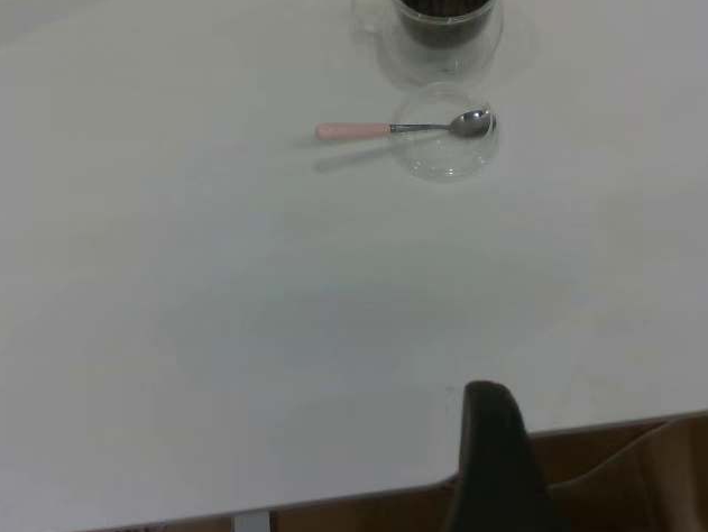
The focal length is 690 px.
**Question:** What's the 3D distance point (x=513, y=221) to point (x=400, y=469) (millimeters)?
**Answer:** 202 millimeters

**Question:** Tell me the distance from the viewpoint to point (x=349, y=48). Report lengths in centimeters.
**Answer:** 61 centimeters

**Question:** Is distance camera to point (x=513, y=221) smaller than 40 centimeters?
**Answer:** Nope

